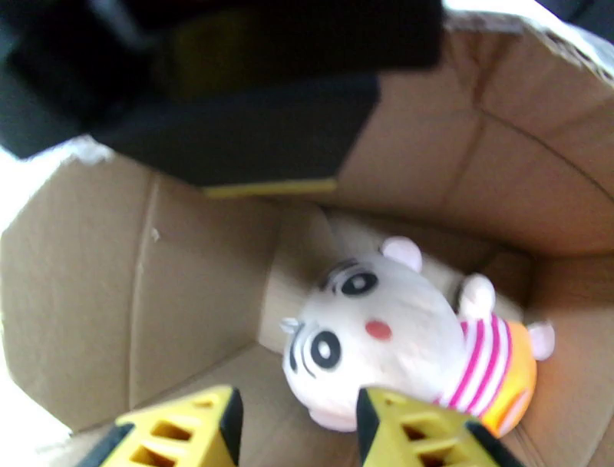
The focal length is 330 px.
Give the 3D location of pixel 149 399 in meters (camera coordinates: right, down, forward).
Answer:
(-0.098, 0.103, 0.166)

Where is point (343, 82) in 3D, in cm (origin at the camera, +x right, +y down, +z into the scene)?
(0.6, -2.2, 4.2)

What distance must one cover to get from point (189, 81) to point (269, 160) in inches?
1.03

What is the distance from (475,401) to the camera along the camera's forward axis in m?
0.135

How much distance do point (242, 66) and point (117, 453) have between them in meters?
0.077

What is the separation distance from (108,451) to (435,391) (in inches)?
5.53

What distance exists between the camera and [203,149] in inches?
2.41

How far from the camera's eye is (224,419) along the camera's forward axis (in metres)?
0.068

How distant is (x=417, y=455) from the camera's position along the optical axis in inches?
2.13

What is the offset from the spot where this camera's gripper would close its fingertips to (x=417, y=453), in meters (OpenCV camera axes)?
(0.023, -0.001, -0.035)

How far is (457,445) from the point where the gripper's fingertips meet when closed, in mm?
49

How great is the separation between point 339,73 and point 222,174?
1.61 inches

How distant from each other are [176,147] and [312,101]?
3.0 centimetres

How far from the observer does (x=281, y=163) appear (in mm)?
67

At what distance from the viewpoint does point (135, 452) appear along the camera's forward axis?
4.8 centimetres

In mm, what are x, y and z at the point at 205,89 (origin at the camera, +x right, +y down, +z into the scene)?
(-15, -23, 44)

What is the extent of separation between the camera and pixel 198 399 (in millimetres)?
75

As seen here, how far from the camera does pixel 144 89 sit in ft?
0.150

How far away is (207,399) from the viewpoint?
0.076 metres
